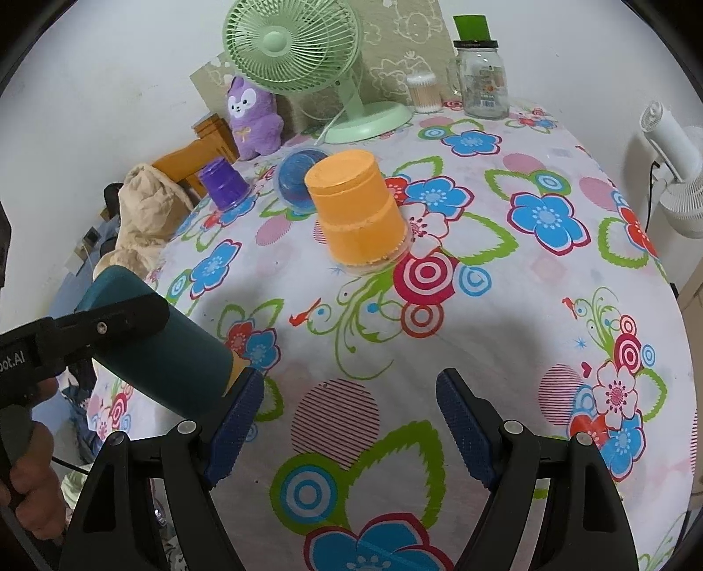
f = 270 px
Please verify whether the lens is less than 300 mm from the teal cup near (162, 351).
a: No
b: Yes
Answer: b
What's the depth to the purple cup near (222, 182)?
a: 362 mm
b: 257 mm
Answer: a
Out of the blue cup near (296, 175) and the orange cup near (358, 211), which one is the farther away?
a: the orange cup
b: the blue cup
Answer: b
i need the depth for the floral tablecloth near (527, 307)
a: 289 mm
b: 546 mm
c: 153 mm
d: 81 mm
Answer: c
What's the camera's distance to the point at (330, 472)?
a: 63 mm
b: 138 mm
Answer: b
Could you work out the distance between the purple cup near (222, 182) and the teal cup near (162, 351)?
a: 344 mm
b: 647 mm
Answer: a
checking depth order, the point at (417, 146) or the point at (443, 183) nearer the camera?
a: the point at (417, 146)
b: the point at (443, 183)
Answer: b
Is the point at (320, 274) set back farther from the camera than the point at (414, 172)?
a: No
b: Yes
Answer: a
